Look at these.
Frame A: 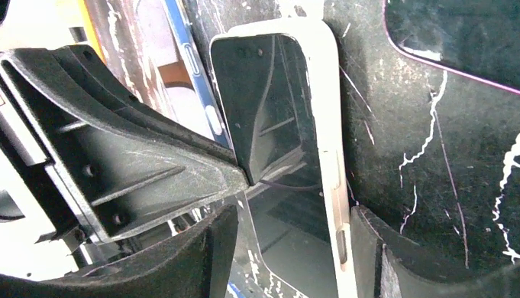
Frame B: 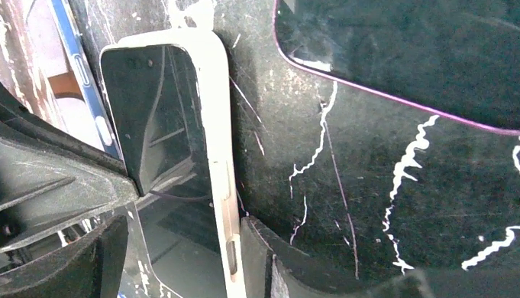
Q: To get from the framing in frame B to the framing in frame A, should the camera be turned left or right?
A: left
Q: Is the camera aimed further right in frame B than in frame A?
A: yes
